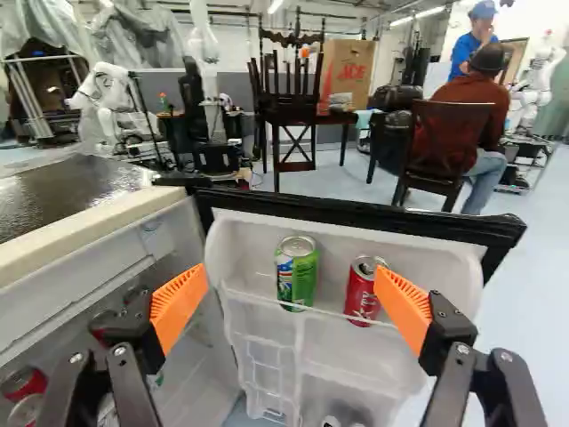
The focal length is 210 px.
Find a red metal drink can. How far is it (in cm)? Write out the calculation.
Pixel: (364, 292)
Edges: (359, 316), (370, 257)
Span in pixels = √((370 − 359)² + (316 − 257)²) = 60 px
True span ≈ 9.0 cm
Depth = focal length × true span ÷ span in pixels = 210 × 9.0 ÷ 60 = 31.5 cm
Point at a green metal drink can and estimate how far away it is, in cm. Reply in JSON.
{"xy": [297, 272], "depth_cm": 30.1}
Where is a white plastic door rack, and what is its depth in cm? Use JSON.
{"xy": [241, 253], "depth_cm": 39.0}
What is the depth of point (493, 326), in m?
1.001
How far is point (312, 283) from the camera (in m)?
0.322
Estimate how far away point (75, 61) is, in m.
3.199
